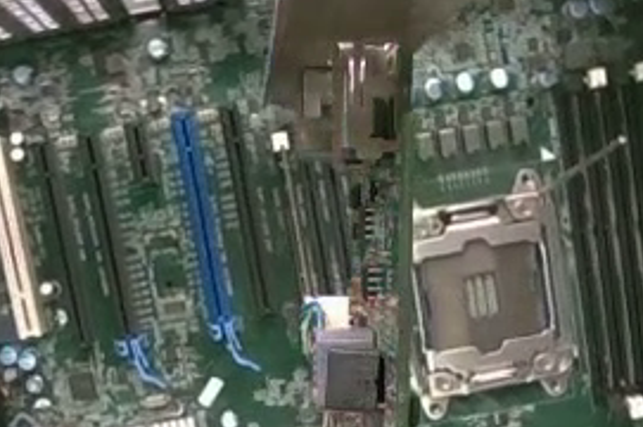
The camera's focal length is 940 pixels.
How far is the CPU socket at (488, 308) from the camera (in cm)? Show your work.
Physical size ~ 8.3 cm
Edges: (471, 201), (502, 386)
Size in pixels = sqrt((502 - 471)**2 + (386 - 201)**2) = 188 px
Depth = focal length * physical size / size in pixels = 940 * 8.3 / 188 = 41.5 cm
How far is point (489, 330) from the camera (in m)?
0.416
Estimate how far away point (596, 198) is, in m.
0.410
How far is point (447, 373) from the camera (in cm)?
41.8
